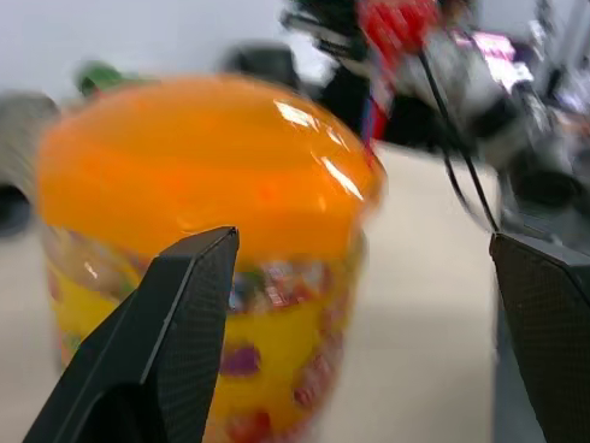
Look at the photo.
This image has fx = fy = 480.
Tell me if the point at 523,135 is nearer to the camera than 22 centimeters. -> no
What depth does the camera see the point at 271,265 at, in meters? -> 0.160 meters
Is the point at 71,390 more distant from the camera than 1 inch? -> yes
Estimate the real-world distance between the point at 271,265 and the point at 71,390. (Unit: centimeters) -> 10.1 centimeters
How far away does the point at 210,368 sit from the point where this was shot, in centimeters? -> 8.5 centimeters
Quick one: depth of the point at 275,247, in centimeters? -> 15.7 centimeters
